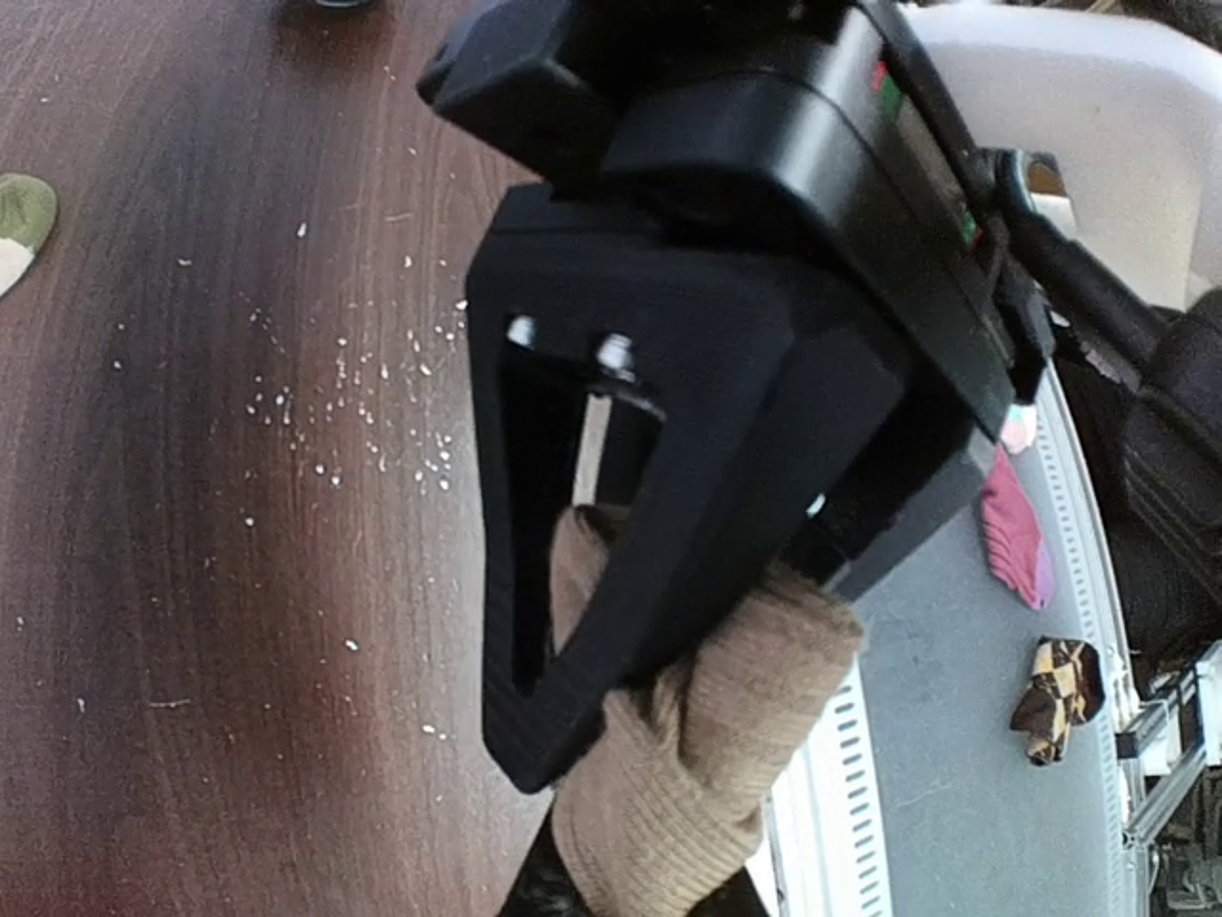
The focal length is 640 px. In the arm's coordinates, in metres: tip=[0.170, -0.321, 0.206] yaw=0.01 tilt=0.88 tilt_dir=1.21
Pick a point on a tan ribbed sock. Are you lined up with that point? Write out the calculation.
Tan ribbed sock: pixel (655, 820)
Going straight down, the gripper lands at: (634, 811)
Gap right in the picture ≈ -0.011 m (as if seen from straight overhead; perspective puts the point's pixel right of the landing spot)
Gap up in the picture ≈ 0.003 m
Picture right, in the arm's axes = (cos(yaw), sin(yaw)) = (cos(0.01), sin(0.01)) = (1.000, 0.010)
Picture up, in the arm's axes = (-sin(yaw), cos(yaw)) = (-0.010, 1.000)
Move = gap right * picture right + gap up * picture up = -0.011 * (1.000, 0.010) + 0.003 * (-0.010, 1.000) = (-0.011, 0.003) m
New position = tip + move = (0.170, -0.321) + (-0.011, 0.003) = (0.159, -0.318) m
Length of the move = sqrt((-0.011)^2 + 0.003^2) = 0.011 m
Lined up (within 0.02 m)? 0.011 < 0.02, so yes
